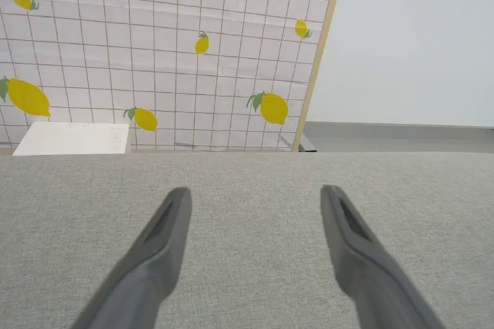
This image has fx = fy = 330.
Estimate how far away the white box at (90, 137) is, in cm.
70.7
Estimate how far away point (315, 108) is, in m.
1.118
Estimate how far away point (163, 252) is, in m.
0.080
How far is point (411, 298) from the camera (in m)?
0.064
